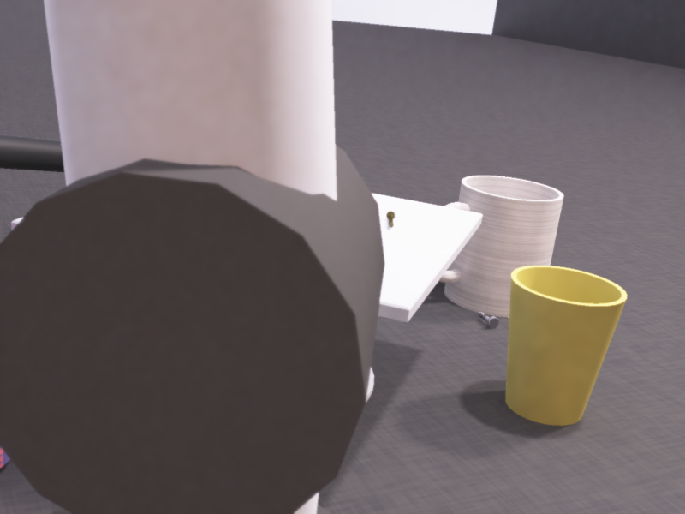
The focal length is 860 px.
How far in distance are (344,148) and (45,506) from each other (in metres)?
0.968

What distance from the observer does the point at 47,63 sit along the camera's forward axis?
186.4 centimetres

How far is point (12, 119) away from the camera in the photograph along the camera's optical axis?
1236mm

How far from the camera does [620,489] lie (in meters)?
0.460

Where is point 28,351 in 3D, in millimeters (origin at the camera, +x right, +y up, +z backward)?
(-82, -25, -223)

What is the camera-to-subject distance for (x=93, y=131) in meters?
0.227

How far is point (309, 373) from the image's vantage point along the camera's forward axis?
217mm

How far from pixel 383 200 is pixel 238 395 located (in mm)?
371

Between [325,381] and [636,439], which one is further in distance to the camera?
[636,439]

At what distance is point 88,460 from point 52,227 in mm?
65

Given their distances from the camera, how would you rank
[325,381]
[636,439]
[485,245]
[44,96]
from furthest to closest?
[44,96] → [485,245] → [636,439] → [325,381]

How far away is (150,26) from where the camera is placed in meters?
0.212

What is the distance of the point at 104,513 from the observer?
0.236 metres

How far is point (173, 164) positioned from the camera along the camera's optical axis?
0.722ft

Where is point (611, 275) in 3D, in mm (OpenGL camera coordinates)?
(262, -18, -833)

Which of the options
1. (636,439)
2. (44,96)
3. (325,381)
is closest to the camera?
(325,381)

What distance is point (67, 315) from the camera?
219mm

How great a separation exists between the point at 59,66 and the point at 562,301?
335 millimetres

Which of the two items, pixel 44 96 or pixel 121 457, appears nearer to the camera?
pixel 121 457

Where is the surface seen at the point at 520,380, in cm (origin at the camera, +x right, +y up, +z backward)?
(10.9, -7.6, -52.3)

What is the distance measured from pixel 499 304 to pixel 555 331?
0.627 ft

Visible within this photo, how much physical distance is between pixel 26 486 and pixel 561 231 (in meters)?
0.707

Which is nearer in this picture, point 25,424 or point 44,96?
point 25,424
